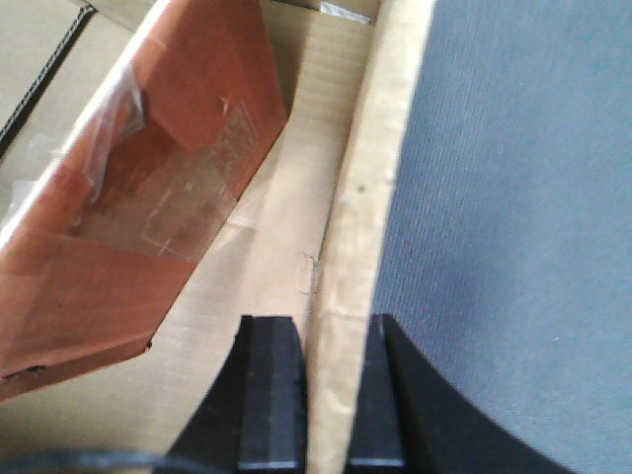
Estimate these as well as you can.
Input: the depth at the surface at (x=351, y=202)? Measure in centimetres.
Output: 8.0 cm
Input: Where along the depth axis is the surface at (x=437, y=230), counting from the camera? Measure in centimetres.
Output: 29.1 cm
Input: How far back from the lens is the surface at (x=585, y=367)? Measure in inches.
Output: 10.9 in
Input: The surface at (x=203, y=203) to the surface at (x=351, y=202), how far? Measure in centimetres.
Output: 16.1 cm
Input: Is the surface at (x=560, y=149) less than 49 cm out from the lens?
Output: yes
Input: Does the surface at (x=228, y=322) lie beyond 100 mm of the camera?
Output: yes
